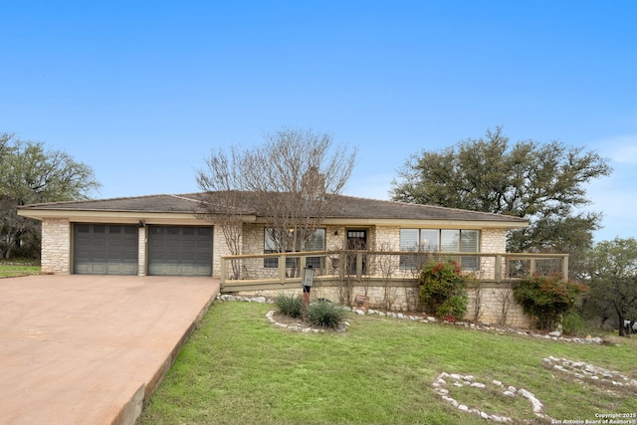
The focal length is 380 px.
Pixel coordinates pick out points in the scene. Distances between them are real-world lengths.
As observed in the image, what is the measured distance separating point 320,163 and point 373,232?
162 inches

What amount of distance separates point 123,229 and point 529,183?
24709 mm

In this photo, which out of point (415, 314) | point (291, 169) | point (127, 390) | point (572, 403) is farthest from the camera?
point (291, 169)

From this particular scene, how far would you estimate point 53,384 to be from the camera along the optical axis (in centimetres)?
379

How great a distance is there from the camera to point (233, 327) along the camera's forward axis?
7.15 m

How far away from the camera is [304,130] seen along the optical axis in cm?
1395

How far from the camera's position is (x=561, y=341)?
10742 millimetres

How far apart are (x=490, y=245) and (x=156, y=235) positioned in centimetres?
1366

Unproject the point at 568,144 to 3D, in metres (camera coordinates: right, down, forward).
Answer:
(16.50, -4.46, 25.17)

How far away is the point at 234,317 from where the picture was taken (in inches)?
319

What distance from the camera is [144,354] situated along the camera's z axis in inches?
191

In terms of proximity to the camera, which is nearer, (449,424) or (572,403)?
(449,424)

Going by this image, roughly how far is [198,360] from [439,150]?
26524 mm

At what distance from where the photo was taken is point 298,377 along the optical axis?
491 centimetres

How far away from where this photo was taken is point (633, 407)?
17.7 feet

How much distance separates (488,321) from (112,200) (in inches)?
585

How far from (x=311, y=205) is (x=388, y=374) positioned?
8768 millimetres

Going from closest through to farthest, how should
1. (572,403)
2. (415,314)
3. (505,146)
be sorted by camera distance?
1. (572,403)
2. (415,314)
3. (505,146)

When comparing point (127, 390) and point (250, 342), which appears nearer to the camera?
point (127, 390)

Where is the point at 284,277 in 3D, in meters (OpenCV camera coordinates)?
(-1.05, 1.97, 11.64)

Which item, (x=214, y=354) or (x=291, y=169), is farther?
(x=291, y=169)

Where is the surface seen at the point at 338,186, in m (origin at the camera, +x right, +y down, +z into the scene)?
(0.75, -0.96, 14.13)

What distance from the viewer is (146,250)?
1448cm
